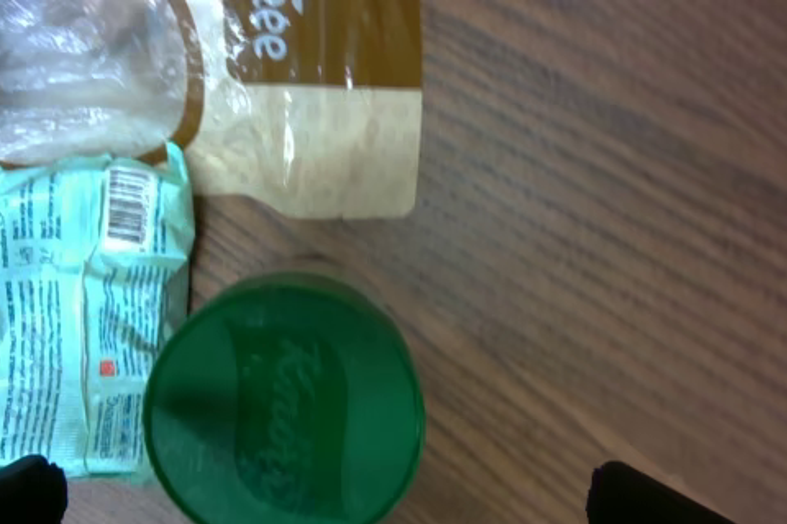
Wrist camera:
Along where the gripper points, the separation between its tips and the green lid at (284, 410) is 28 millimetres.
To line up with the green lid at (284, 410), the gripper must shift left.
